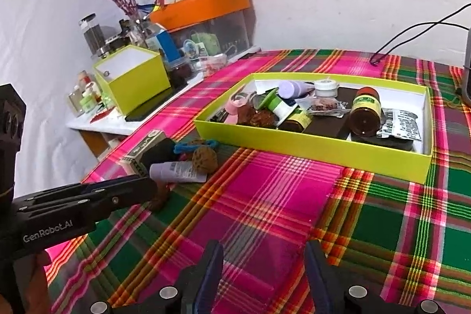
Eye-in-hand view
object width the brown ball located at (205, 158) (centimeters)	2.7
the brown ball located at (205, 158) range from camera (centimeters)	25.2
